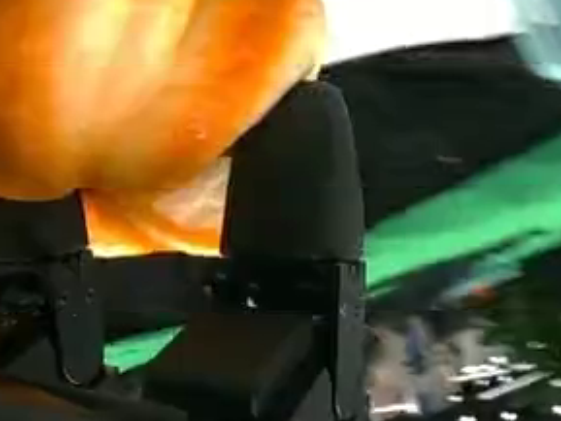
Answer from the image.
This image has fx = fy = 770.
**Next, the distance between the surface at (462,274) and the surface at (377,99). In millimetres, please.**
603 millimetres

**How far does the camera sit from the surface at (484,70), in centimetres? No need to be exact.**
93 centimetres

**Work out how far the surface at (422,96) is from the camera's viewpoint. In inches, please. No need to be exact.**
36 inches

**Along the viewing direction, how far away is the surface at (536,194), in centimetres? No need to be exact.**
94 centimetres

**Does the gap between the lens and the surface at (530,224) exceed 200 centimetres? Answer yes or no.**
no

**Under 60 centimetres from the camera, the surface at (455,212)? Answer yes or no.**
no

